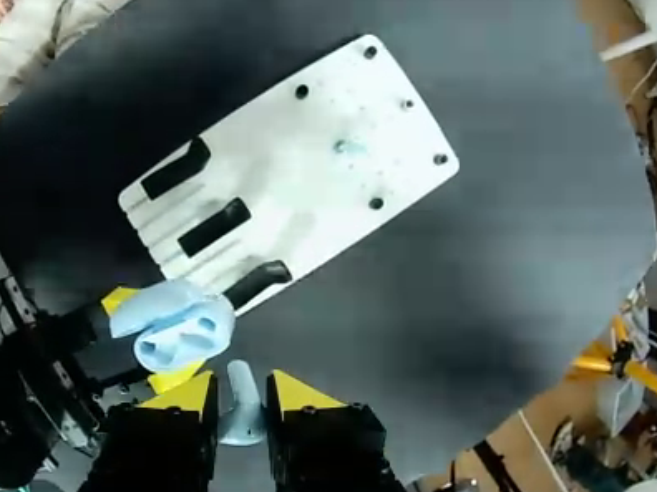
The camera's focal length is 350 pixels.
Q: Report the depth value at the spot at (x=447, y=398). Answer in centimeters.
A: Somewhere near 37.0 centimeters.
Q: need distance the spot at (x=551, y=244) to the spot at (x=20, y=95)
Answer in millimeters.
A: Somewhere around 648 millimeters.
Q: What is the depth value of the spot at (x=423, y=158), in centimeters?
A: The depth is 32.3 centimeters.
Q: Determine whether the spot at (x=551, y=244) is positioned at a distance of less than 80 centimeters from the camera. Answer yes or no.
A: Yes.
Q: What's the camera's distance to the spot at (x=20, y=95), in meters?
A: I'd estimate 0.256 meters.
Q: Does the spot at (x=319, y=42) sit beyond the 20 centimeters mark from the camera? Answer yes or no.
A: Yes.
